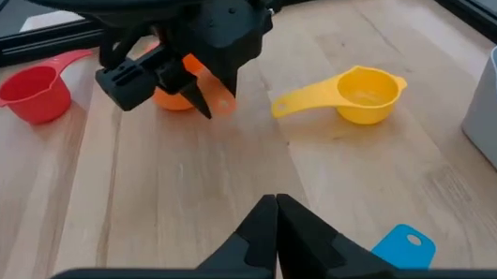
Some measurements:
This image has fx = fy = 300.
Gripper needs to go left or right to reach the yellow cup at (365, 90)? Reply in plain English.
From the hand's current position, the yellow cup at (365, 90) is to the right.
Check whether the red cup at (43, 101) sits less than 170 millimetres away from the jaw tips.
No.
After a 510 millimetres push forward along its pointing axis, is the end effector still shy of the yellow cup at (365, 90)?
No.
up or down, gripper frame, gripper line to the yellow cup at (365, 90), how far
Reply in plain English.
In the tool frame, the up-or-down offset from the tool line to the yellow cup at (365, 90) is 4 millimetres up.
